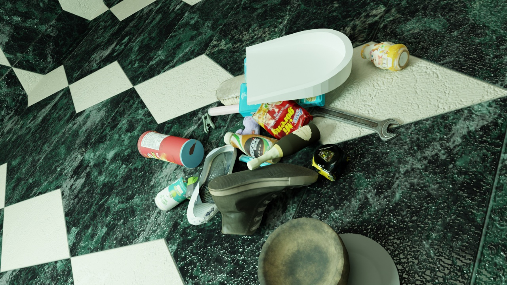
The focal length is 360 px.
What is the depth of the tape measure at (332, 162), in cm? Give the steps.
Edge pixels: (315, 151), (343, 169)
Physical span across the view ≈ 7.3 cm
Apparent span = √((343 − 315)² + (169 − 151)²) = 33 px
Depth = focal length × physical span / apparent span = 360 × 7.3 / 33 = 79.6 cm
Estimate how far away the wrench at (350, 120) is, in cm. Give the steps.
Edge pixels: (309, 107), (398, 124)
Physical span across the view ≈ 21.2 cm
Apparent span = √((398 − 309)² + (124 − 107)²) = 91 px
Depth = focal length × physical span / apparent span = 360 × 21.2 / 91 = 83.9 cm
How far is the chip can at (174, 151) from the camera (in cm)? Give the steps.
Edge pixels: (137, 141), (203, 156)
Physical span across the view ≈ 20.0 cm
Apparent span = √((203 − 137)² + (156 − 141)²) = 68 px
Depth = focal length × physical span / apparent span = 360 × 20.0 / 68 = 105.9 cm
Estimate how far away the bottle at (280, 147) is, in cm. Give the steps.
Edge pixels: (248, 167), (318, 129)
Physical span across the view ≈ 18.0 cm
Apparent span = √((318 − 248)² + (167 − 129)²) = 80 px
Depth = focal length × physical span / apparent span = 360 × 18.0 / 80 = 81.0 cm
